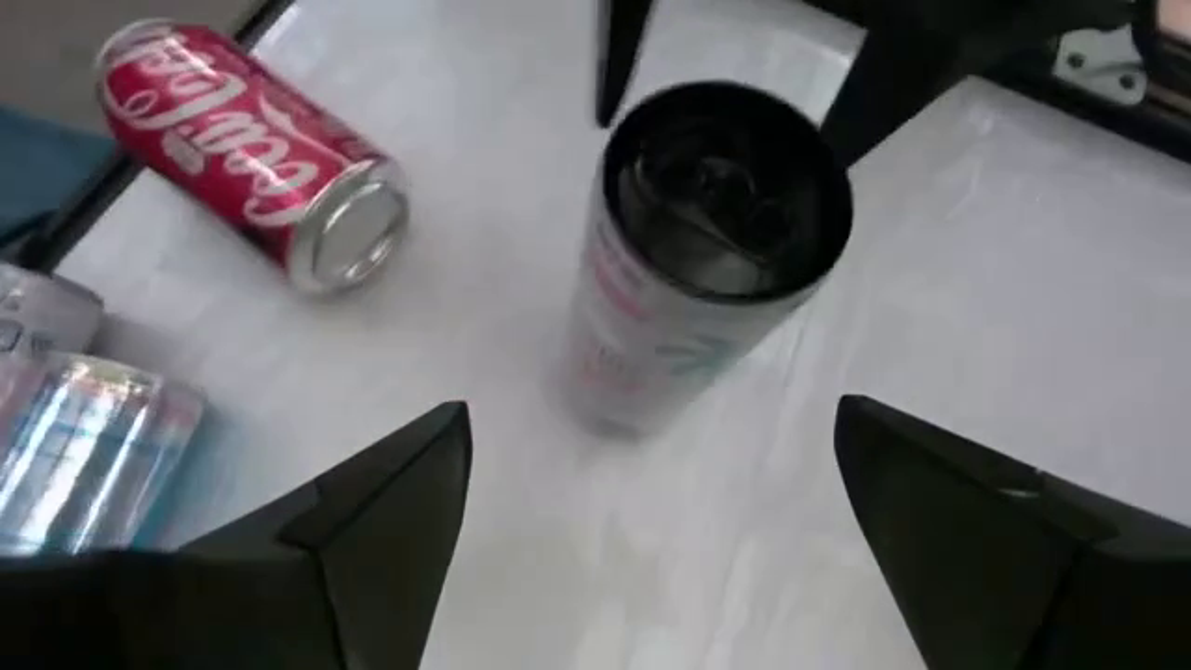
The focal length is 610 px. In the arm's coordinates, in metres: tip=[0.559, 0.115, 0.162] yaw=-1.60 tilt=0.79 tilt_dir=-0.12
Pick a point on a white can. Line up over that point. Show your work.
White can: pixel (663, 332)
Where the gripper would land: (584, 536)
Error right in the picture ≈ 0.009 m
Error up in the picture ≈ 0.033 m
Picture right, in the arm's axes = (cos(yaw), sin(yaw)) = (cos(-1.60), sin(-1.60)) = (-0.029, -1.000)
Picture up, in the arm's axes = (-sin(yaw), cos(yaw)) = (1.000, -0.029)
Move = error right × picture right + error up × picture up = 0.009 × (-0.029, -1.000) + 0.033 × (1.000, -0.029) = (0.033, -0.010) m
Target = tip + move = (0.559, 0.115) + (0.033, -0.010) = (0.592, 0.105) m
Distance to move = √(0.033² + (-0.010)²) = 0.034 m
Lined up to begin with (within 0.02 m)? 0.034 ≥ 0.02, so no
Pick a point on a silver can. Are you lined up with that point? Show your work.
Silver can: pixel (51, 313)
Where the gripper would land: (584, 536)
Error right in the picture ≈ -0.196 m
Error up in the picture ≈ 0.067 m
Picture right, in the arm's axes = (cos(yaw), sin(yaw)) = (cos(-1.60), sin(-1.60)) = (-0.029, -1.000)
Picture up, in the arm's axes = (-sin(yaw), cos(yaw)) = (1.000, -0.029)
Move = error right × picture right + error up × picture up = -0.196 × (-0.029, -1.000) + 0.067 × (1.000, -0.029) = (0.073, 0.194) m
Target = tip + move = (0.559, 0.115) + (0.073, 0.194) = (0.632, 0.309) m
Distance to move = √(0.073² + 0.194²) = 0.207 m
Lined up (within 0.02 m)? 0.207 ≥ 0.02, so no
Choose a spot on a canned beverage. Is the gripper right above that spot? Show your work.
Canned beverage: pixel (216, 123)
Where the gripper would land: (584, 536)
Error right in the picture ≈ -0.148 m
Error up in the picture ≈ 0.141 m
Picture right, in the arm's axes = (cos(yaw), sin(yaw)) = (cos(-1.60), sin(-1.60)) = (-0.029, -1.000)
Picture up, in the arm's axes = (-sin(yaw), cos(yaw)) = (1.000, -0.029)
Move = error right × picture right + error up × picture up = -0.148 × (-0.029, -1.000) + 0.141 × (1.000, -0.029) = (0.145, 0.144) m
Target = tip + move = (0.559, 0.115) + (0.145, 0.144) = (0.704, 0.259) m
Distance to move = √(0.145² + 0.144²) = 0.204 m
Lined up (within 0.02 m)? 0.204 ≥ 0.02, so no
